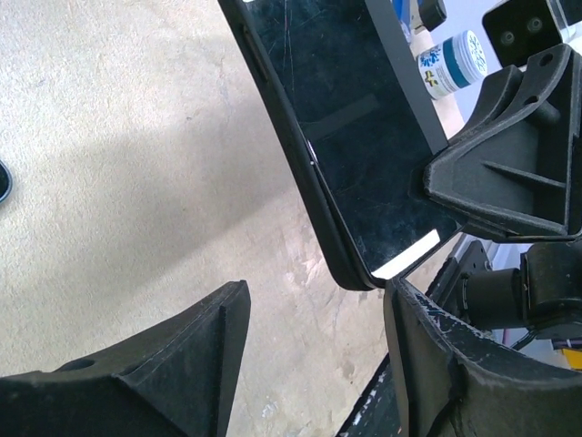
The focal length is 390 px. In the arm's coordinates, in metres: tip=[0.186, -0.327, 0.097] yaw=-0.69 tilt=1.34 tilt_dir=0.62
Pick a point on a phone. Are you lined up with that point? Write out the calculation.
Phone: pixel (326, 50)
Going straight down, the gripper lands at: (194, 314)
Offset right in the picture ≈ -0.026 m, ignoring height (the point only appears right of the landing spot because of the viewpoint)
Offset up in the picture ≈ 0.078 m
Picture right, in the arm's axes = (cos(yaw), sin(yaw)) = (cos(-0.69), sin(-0.69)) = (0.771, -0.637)
Picture up, in the arm's axes = (-sin(yaw), cos(yaw)) = (0.637, 0.771)
Move = offset right × picture right + offset up × picture up = -0.026 × (0.771, -0.637) + 0.078 × (0.637, 0.771) = (0.030, 0.077) m
Target = tip + move = (0.186, -0.327) + (0.030, 0.077) = (0.216, -0.250) m
Length of the move = √(0.030² + 0.077²) = 0.083 m
Lined up (within 0.02 m)? 0.083 ≥ 0.02, so no
